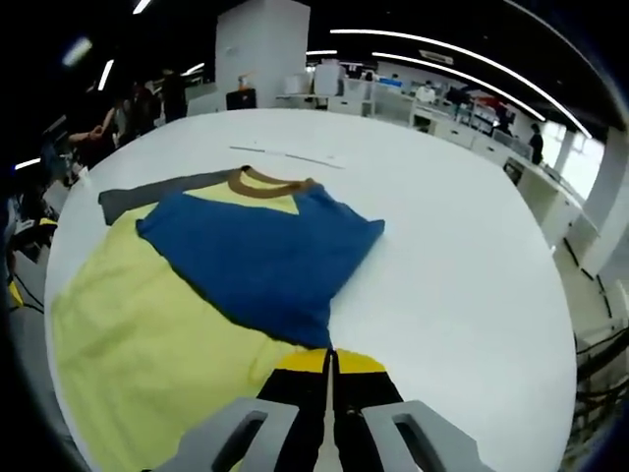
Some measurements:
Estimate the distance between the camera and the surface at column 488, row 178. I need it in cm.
42.5
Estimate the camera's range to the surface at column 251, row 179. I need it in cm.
28.4
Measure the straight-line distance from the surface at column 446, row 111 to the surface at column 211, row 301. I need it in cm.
602.6
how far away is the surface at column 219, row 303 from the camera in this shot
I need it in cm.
14.1
